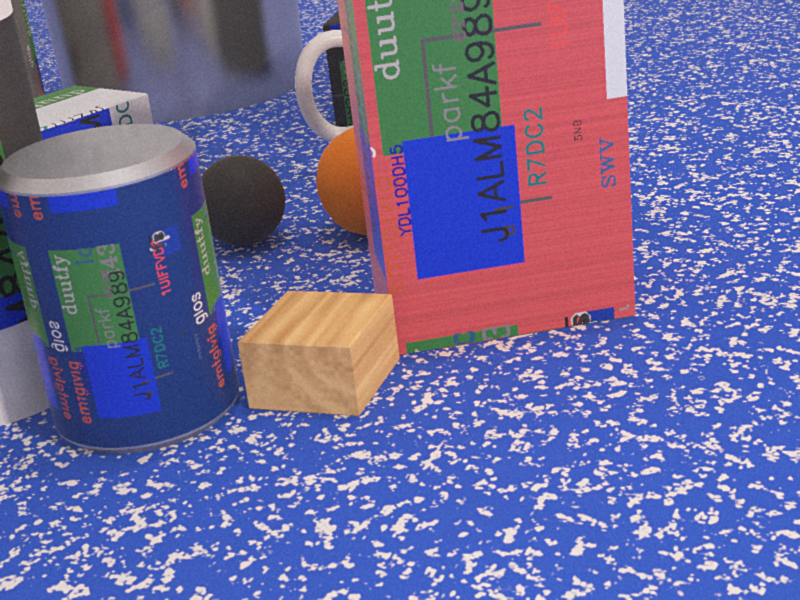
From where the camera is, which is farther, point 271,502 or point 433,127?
point 433,127

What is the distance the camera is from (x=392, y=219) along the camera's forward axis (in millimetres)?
502

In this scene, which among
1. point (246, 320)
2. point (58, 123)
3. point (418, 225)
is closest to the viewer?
point (418, 225)

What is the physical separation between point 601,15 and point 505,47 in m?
0.04

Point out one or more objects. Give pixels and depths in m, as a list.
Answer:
- block [320, 352]: 0.474 m
- can [120, 285]: 0.444 m

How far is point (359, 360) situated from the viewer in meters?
0.48

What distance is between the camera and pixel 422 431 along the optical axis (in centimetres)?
46.6

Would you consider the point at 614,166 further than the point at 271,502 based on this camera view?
Yes

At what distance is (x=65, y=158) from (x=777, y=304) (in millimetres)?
297

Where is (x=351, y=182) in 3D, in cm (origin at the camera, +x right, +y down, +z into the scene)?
(-2.4, -5.9, 62.9)

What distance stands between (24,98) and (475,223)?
0.608 ft

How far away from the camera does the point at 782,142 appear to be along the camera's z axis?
0.73 m

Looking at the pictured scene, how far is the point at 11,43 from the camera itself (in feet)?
1.59

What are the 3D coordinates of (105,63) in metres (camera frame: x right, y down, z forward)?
(-0.217, -0.174, 0.923)

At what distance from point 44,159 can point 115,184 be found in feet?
0.14

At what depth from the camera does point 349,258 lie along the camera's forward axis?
2.086ft

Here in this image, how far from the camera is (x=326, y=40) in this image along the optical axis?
0.73m

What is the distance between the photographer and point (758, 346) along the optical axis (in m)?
0.50
